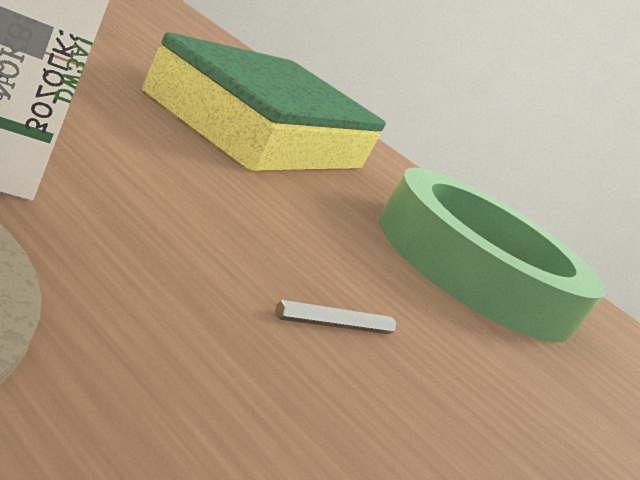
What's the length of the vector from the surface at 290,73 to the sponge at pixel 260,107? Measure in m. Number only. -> 0.084
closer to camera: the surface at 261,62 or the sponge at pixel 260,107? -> sponge at pixel 260,107
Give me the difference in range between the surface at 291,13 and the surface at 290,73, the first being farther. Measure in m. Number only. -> 2.791
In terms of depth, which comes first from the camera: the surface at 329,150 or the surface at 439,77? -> surface at 329,150
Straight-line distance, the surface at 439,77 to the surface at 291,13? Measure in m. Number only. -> 0.707
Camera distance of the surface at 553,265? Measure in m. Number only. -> 0.350
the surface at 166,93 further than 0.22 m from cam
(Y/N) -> Y
